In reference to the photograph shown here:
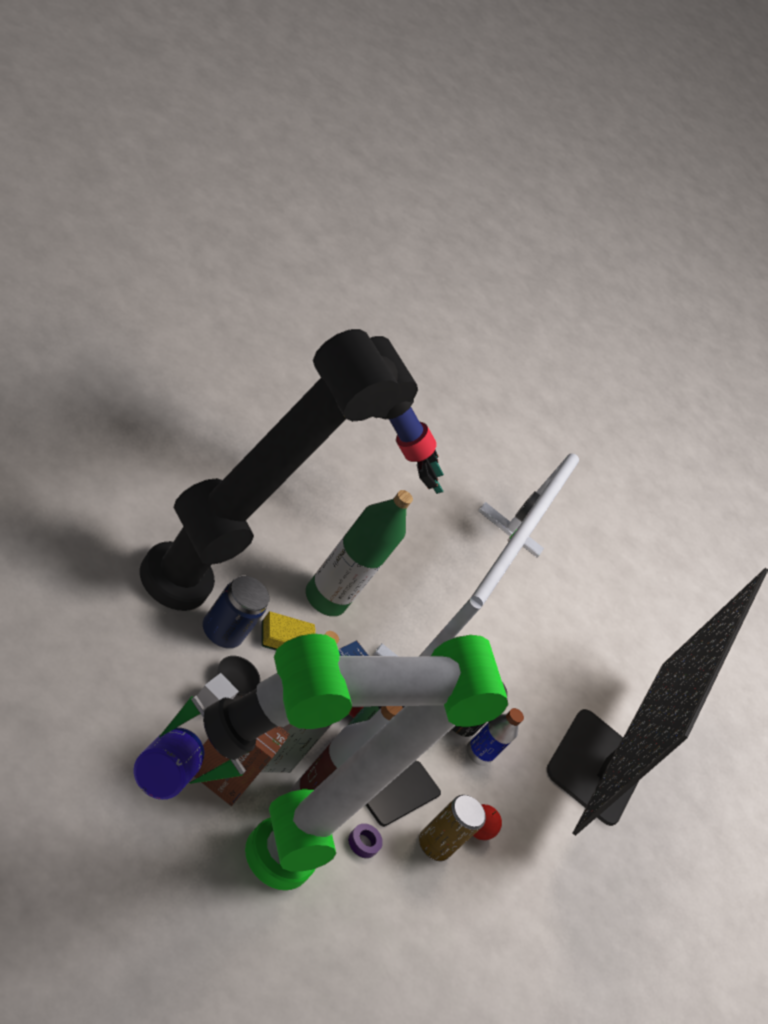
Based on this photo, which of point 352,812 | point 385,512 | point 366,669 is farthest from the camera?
point 385,512

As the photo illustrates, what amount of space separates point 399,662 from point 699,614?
4.936 ft

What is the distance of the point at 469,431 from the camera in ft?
11.735

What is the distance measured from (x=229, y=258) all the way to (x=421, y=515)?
2.426ft

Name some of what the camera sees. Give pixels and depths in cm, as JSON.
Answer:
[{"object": "sponge", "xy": [282, 629], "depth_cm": 288.4}, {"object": "phone", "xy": [404, 795], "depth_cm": 281.3}]

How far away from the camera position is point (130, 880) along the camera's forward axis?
8.046 ft

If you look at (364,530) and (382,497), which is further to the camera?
(382,497)

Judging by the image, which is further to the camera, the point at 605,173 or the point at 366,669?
the point at 605,173

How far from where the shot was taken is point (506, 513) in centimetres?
345.8

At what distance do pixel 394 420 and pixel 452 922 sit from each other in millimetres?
898

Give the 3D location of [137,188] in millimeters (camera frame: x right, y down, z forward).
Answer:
(-543, -712, 3542)

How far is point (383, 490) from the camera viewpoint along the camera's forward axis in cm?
330.9

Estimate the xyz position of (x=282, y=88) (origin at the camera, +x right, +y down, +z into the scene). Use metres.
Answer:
(-0.258, -1.079, 4.098)

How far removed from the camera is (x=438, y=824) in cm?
272.4

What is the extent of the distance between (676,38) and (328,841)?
3888mm

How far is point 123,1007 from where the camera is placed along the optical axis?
7.602 feet

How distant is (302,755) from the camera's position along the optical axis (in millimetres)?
2691

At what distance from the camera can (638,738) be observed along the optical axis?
2.924 metres
